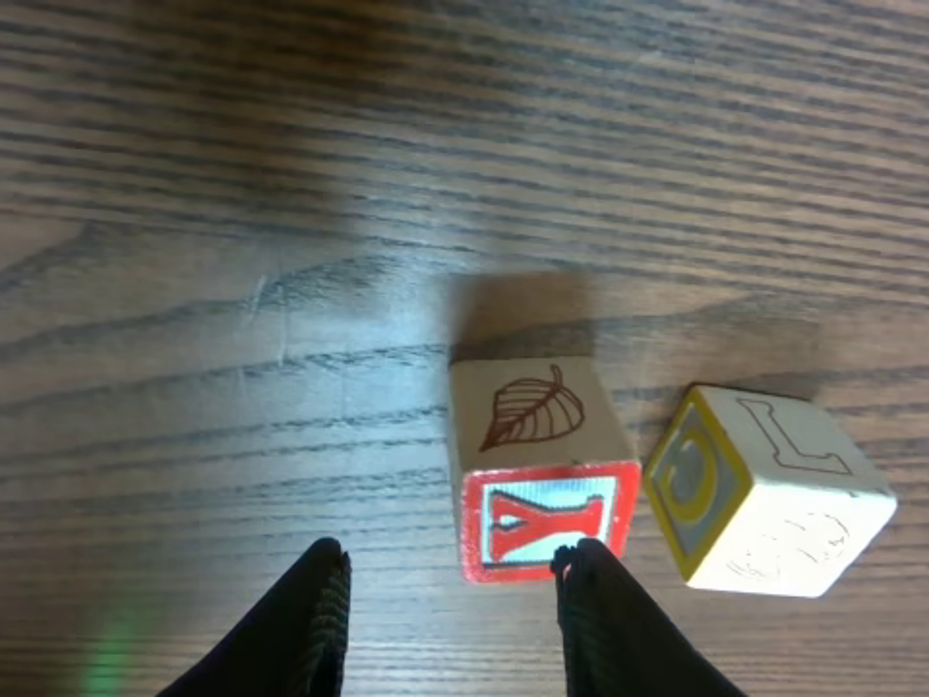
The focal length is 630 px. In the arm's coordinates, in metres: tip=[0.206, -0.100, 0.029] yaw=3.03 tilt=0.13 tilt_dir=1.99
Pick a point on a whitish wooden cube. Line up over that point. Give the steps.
Whitish wooden cube: at (544, 455)
Going straight down, the gripper lands at: (434, 442)
Error right in the image ≈ 0.018 m
Error up in the image ≈ 0.010 m (measured in the arm's xy plane; from this camera angle, the point appears below the landing spot)
Image right, in the arm's axes = (cos(yaw), sin(yaw)) = (cos(3.03), sin(3.03)) = (-0.994, 0.111)
Image up, in the arm's axes = (-sin(yaw), cos(yaw)) = (-0.111, -0.994)
Move = error right · image right + error up · image up = 0.018 · (-0.994, 0.111) + 0.010 · (-0.111, -0.994) = (-0.019, -0.008) m
Target = tip + move = (0.206, -0.100) + (-0.019, -0.008) = (0.187, -0.108) m
Length of the move = √((-0.019)² + (-0.008)²) = 0.021 m
Lined up before the move (within 0.02 m)? 0.021 ≥ 0.02, so no
